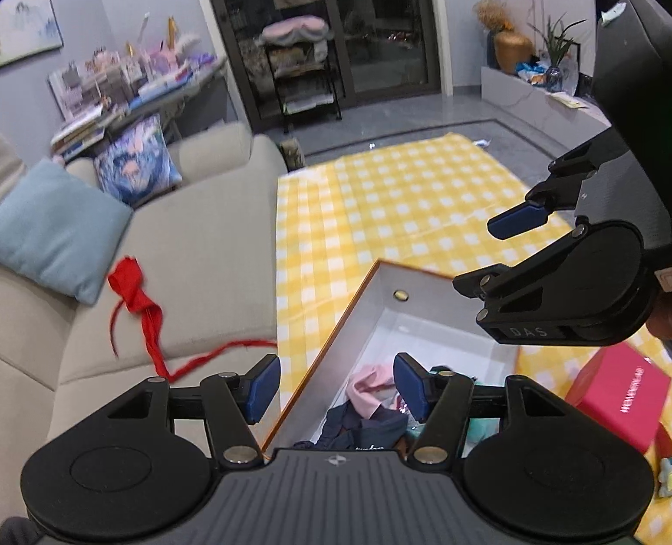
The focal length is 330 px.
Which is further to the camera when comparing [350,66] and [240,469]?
[350,66]

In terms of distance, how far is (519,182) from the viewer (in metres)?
0.678

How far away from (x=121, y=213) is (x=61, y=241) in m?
0.265

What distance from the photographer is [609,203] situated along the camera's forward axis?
0.300 ft

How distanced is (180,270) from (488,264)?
2.047 feet

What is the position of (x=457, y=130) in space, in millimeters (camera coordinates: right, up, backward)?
(758, 897, -1794)

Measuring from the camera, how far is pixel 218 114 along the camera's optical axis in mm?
2050

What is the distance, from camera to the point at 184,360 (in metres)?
0.510

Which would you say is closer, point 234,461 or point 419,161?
point 234,461

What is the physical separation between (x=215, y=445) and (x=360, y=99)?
105.78 inches

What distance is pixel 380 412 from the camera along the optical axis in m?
0.350

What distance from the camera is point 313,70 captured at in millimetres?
1864

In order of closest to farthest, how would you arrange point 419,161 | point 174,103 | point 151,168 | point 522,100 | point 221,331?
1. point 221,331
2. point 419,161
3. point 151,168
4. point 174,103
5. point 522,100

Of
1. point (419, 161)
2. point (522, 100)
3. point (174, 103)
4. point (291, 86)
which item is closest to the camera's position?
point (419, 161)

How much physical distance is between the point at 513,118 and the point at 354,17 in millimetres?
1380

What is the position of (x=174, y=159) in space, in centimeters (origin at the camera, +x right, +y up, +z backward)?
(-59.2, 42.1, -103.8)

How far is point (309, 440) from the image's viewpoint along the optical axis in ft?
1.218

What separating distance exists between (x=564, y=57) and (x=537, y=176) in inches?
38.57

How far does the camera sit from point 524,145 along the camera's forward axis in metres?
1.570

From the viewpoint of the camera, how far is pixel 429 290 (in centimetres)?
42.4

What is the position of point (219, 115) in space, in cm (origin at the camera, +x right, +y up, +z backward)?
(-84.6, 115.0, -204.9)

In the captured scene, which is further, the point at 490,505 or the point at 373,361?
the point at 373,361

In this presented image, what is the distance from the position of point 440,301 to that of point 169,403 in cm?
39.7
